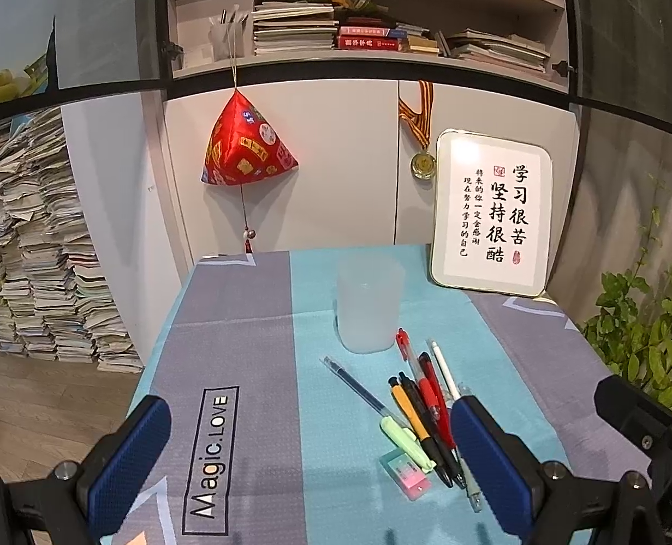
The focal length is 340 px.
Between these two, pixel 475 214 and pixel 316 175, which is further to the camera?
pixel 316 175

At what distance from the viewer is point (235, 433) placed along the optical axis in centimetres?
27.6

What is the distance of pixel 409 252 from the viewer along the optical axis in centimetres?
58.5

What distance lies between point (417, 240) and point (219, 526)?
0.765m

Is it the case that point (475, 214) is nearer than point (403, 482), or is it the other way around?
point (403, 482)

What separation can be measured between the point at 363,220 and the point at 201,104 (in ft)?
1.533

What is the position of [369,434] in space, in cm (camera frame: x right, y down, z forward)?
(3.3, 14.6, 27.8)

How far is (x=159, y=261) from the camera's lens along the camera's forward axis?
0.741 m

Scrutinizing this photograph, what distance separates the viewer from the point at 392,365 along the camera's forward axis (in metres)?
0.355

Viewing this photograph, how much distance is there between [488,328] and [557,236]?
682 millimetres

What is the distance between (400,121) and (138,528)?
2.645ft

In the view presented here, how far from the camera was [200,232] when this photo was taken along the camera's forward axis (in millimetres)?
781

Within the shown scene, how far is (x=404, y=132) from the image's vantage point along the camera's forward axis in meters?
0.700

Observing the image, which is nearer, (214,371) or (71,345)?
(214,371)

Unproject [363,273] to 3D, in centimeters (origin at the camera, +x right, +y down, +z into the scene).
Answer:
(2.9, 0.1, 35.4)

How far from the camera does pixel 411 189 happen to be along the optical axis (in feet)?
2.528

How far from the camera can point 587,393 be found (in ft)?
0.963
